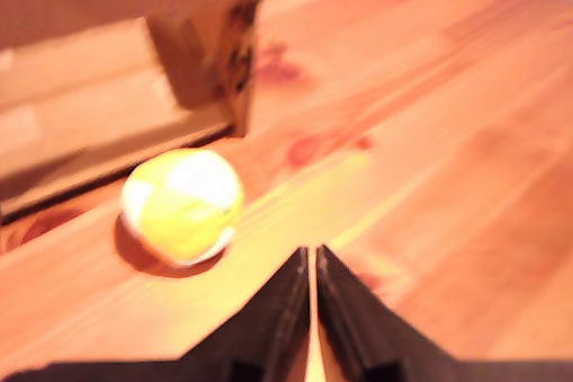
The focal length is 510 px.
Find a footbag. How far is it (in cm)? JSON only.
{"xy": [184, 206], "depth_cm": 22.1}
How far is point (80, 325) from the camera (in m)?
0.229
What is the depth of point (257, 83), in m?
0.356
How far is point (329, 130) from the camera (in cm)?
33.5
